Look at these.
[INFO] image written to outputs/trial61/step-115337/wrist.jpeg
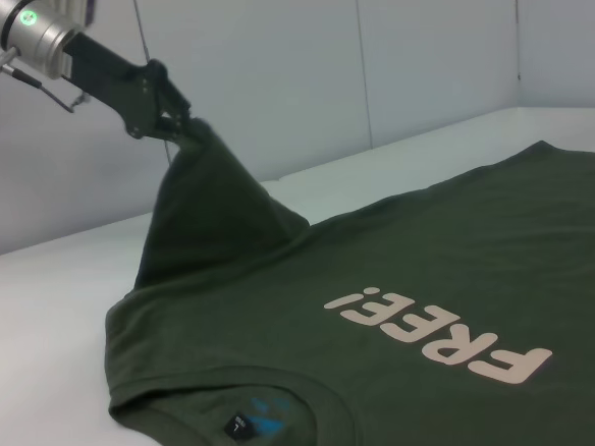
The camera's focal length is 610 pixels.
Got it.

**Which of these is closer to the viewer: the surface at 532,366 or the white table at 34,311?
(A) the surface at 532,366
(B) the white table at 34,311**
(A) the surface at 532,366

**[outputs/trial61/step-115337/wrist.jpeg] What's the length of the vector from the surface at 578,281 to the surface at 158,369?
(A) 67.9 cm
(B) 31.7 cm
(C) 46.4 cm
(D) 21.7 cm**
(B) 31.7 cm

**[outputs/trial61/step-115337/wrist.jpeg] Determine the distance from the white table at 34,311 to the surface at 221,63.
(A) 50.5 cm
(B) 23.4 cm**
(A) 50.5 cm

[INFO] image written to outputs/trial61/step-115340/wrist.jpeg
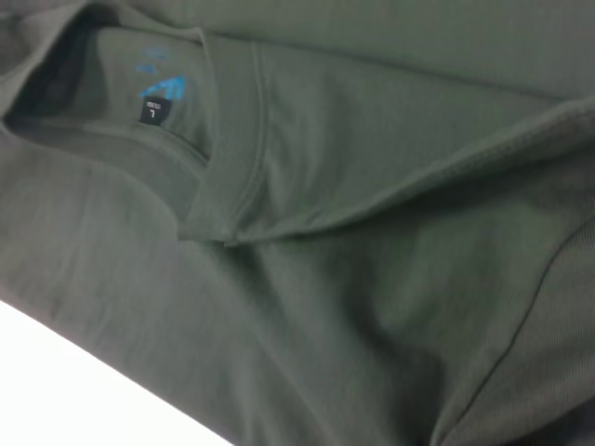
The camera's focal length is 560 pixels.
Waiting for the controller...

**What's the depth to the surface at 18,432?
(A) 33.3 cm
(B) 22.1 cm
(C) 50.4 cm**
(A) 33.3 cm

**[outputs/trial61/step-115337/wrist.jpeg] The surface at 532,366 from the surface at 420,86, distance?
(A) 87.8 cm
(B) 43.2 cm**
(A) 87.8 cm

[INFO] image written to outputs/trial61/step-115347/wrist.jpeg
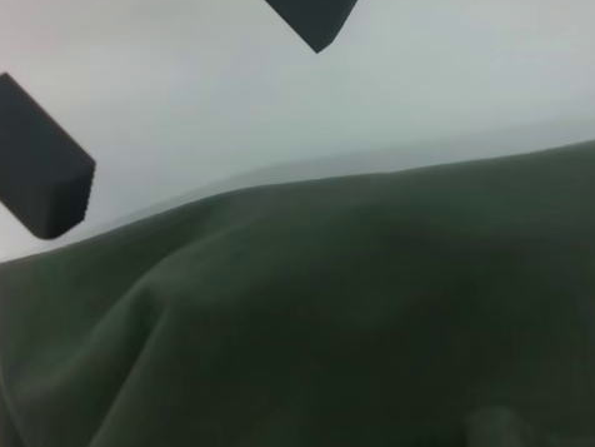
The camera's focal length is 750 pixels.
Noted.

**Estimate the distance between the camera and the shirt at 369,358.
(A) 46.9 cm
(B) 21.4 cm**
(B) 21.4 cm

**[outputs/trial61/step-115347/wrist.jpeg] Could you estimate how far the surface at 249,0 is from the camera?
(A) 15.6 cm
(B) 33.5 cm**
(B) 33.5 cm

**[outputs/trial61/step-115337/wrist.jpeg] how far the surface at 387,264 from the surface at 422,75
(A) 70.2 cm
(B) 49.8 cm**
(A) 70.2 cm

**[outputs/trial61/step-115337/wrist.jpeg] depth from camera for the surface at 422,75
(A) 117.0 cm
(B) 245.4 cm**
(A) 117.0 cm

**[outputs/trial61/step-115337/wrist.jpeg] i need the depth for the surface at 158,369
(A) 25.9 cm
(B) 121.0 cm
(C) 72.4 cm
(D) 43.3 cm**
(D) 43.3 cm

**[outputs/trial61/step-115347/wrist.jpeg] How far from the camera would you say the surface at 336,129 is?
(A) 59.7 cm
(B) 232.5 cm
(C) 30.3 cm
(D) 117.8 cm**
(C) 30.3 cm

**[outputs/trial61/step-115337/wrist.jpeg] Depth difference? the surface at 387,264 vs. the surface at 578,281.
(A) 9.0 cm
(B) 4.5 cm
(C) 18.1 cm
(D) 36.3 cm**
(A) 9.0 cm

